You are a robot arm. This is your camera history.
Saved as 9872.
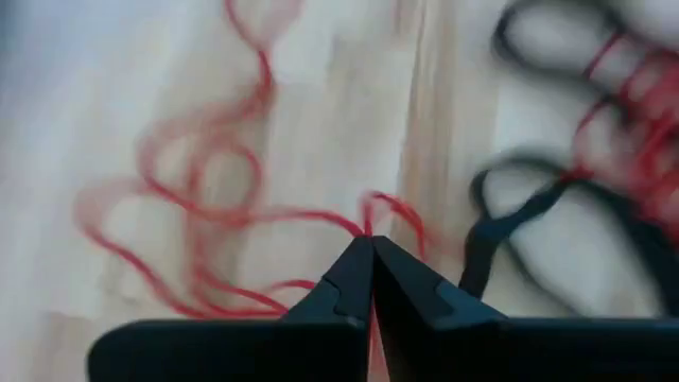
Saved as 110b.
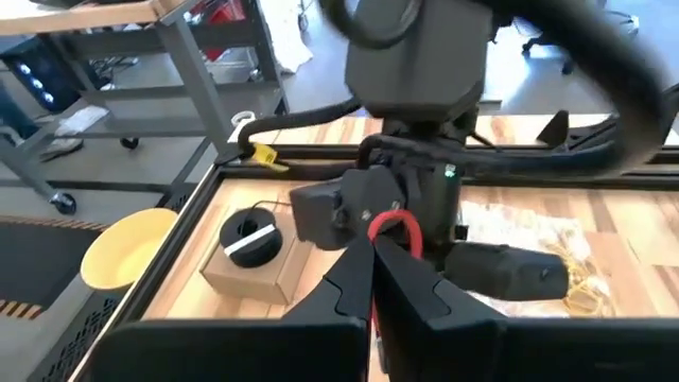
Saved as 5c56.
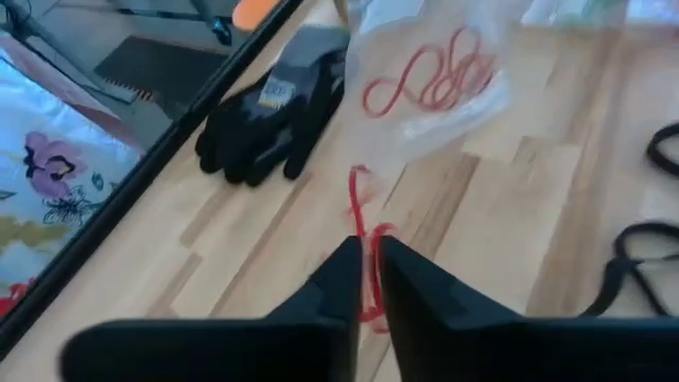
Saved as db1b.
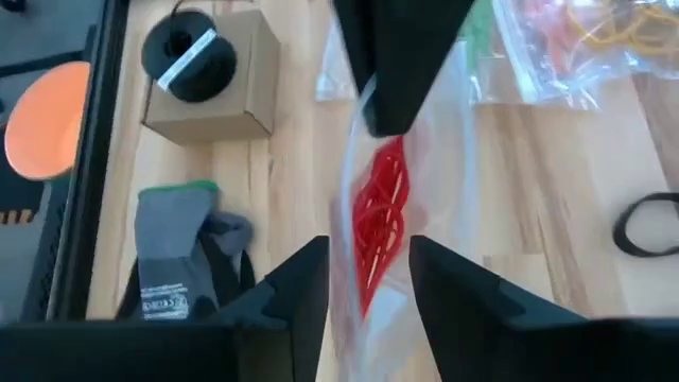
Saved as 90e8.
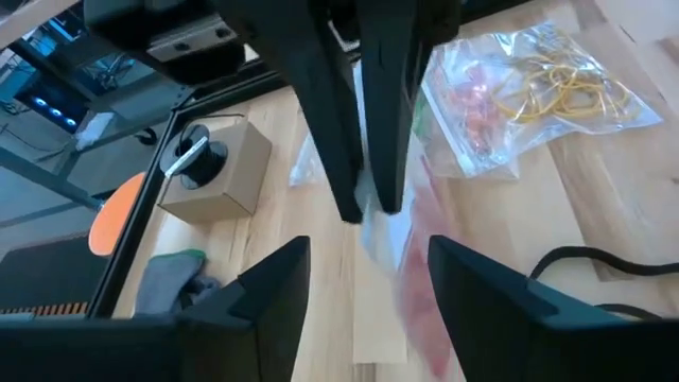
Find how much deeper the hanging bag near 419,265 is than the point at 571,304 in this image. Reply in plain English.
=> It's 8.7 inches farther away.
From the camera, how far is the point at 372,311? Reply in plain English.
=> I'd estimate 11.1 inches.
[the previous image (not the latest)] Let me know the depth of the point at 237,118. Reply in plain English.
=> Looks like 11.4 inches.
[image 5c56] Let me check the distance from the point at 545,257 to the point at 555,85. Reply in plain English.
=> That's roughly 6.5 inches.
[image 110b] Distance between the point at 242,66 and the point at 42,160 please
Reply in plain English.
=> approx 60.4 inches
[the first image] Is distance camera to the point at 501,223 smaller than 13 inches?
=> yes
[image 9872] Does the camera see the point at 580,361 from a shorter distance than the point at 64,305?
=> yes
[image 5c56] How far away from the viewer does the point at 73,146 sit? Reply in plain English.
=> Maybe 38.8 inches.
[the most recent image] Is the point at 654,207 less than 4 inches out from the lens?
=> no
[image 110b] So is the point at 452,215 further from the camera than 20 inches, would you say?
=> no
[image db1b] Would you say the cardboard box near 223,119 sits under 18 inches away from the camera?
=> yes
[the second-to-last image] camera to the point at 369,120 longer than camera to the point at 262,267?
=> no
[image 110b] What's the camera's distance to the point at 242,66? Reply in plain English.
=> I'd estimate 96.2 inches.
